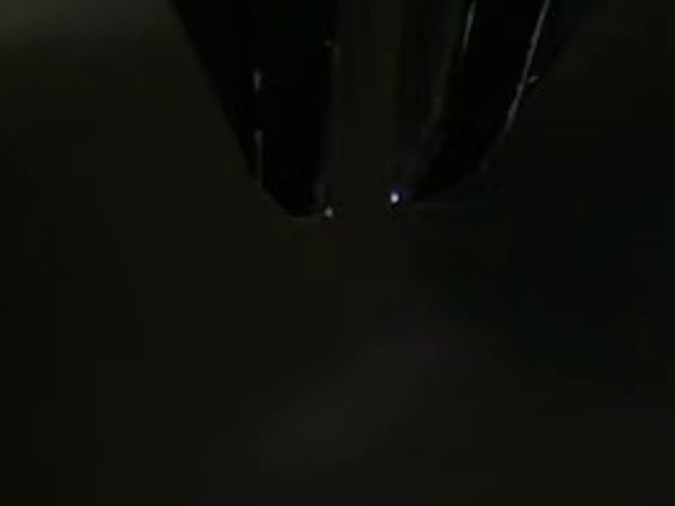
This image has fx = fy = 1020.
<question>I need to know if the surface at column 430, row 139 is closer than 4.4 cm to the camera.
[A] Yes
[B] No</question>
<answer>B</answer>
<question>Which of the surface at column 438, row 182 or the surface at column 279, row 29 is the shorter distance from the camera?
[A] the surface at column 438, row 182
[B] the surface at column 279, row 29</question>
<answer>B</answer>
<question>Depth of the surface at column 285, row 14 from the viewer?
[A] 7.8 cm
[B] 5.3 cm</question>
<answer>A</answer>
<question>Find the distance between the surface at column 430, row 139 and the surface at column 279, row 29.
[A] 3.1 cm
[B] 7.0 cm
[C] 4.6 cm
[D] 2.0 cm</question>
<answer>D</answer>
